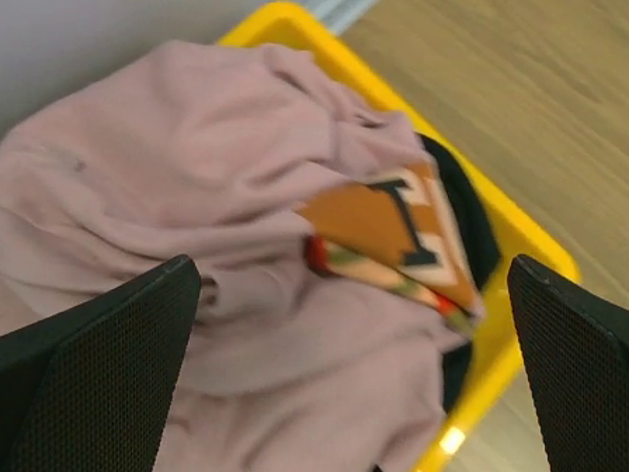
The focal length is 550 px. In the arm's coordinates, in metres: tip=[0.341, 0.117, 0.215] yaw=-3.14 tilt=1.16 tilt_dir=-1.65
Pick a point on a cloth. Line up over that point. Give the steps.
Cloth: pixel (193, 152)
Where the gripper would land: (325, 293)
Error right in the image: about -0.053 m
Error up in the image: about 0.055 m
Image right, in the arm's axes = (cos(yaw), sin(yaw)) = (cos(-3.14), sin(-3.14)) = (-1.000, -0.002)
Image up, in the arm's axes = (-sin(yaw), cos(yaw)) = (0.002, -1.000)
Move = error right * image right + error up * image up = -0.053 * (-1.000, -0.002) + 0.055 * (0.002, -1.000) = (0.053, -0.055) m
Goal = tip + move = (0.341, 0.117) + (0.053, -0.055) = (0.394, 0.062) m
Distance to move = sqrt(0.053^2 + (-0.055)^2) = 0.076 m
Lined up before moving (within 0.02 m)? 0.076 >= 0.02, so no
